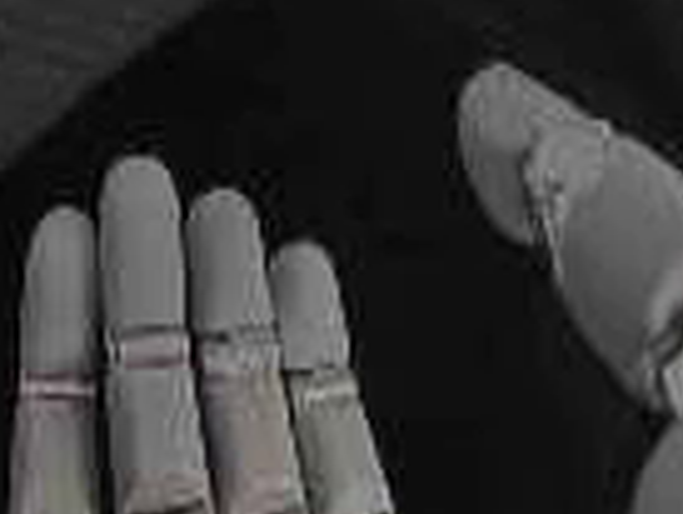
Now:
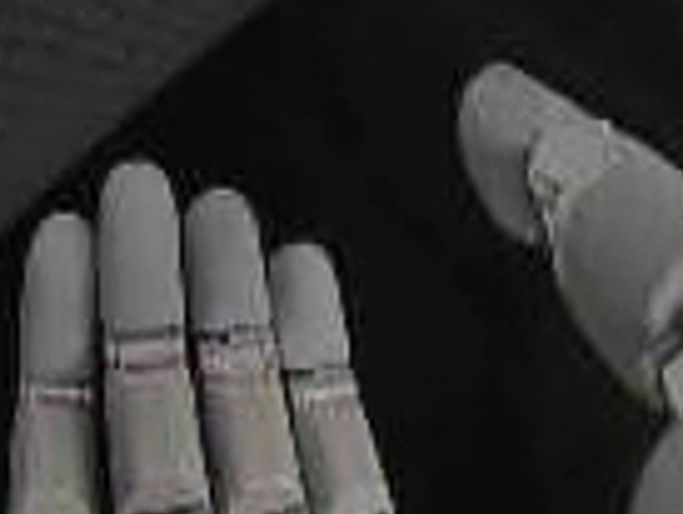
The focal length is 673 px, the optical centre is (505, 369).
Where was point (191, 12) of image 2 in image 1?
[139, 1]
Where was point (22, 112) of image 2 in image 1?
out of view
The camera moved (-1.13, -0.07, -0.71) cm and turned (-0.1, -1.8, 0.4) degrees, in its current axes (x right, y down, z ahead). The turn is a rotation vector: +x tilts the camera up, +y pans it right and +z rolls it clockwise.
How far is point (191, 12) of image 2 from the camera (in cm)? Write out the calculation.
Match in image 1: (139, 1)
Lens distortion: too large to triangulate
Depth ≈ 23.4 cm
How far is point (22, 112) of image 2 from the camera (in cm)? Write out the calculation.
Match in image 1: out of view, so can't triangulate
Depth ≈ 17.8 cm
